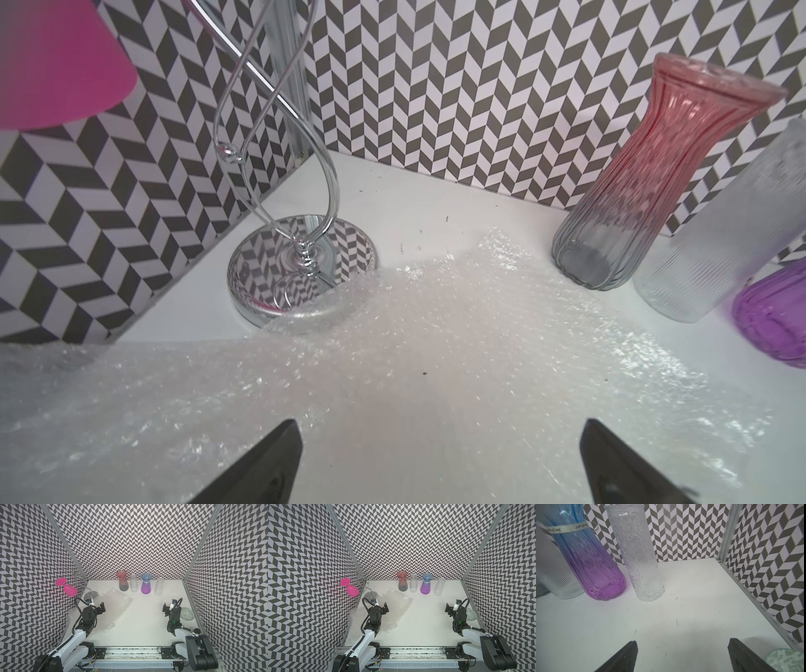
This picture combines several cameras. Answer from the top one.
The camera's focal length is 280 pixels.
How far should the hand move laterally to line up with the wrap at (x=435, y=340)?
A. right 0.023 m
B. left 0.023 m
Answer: A. right 0.023 m
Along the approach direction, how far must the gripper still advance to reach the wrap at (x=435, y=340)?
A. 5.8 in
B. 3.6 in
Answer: A. 5.8 in
